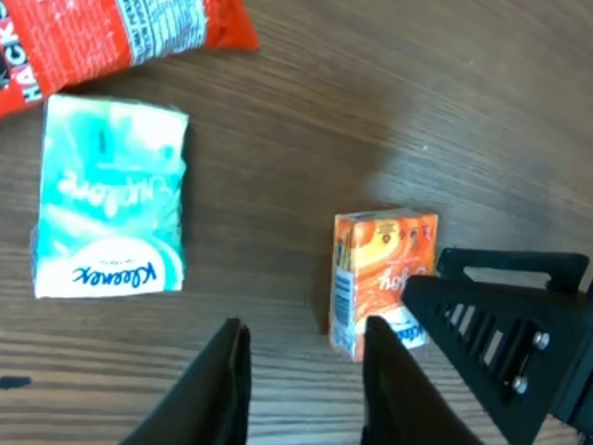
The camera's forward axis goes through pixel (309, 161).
Output the position of the Kleenex pack relative to the camera: x, y, z in centimetres, axes x right, y down, z forward.
(-7.2, 2.6, 18.7)

How is the packet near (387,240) positioned relative to the gripper's fingertips? Answer with x, y, z in centimetres, where the camera axes are x right, y down, z forward.
(4.1, 0.6, 16.8)

